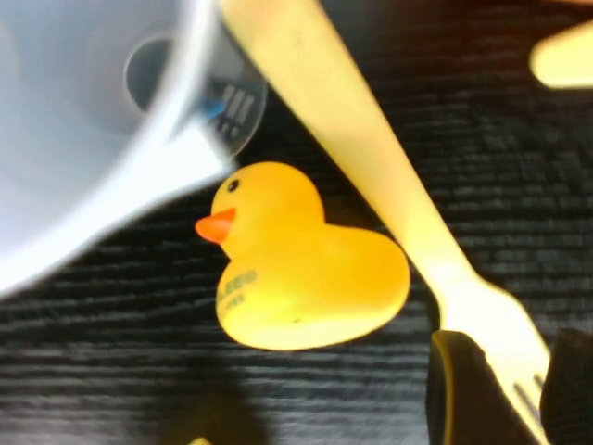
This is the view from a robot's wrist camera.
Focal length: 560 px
How far away from the viewer does the yellow fork seen at (371, 176) sit (inches)? Answer in a sentence.
Answer:
I'd say 6.2 inches.
Based on this photo, what's the distance between point (443, 181) and the yellow fork seen at (371, 176) (inches)? Answer in a sentence.
Answer:
It's about 0.9 inches.
What distance is point (475, 219) from the camera at (inches)? Tell me briefly.
Answer:
Depth: 6.5 inches.
distance from camera to point (144, 259) (inches)? Answer in a sentence.
Answer:
Its depth is about 6.5 inches.
From the camera, how far is point (550, 57) (inches)? Answer in a sentence.
Answer:
It's roughly 6.3 inches from the lens.
What is the distance between point (49, 126) and point (79, 409), measured point to point (inches)? Tell me briefly.
Answer:
Just about 3.3 inches.
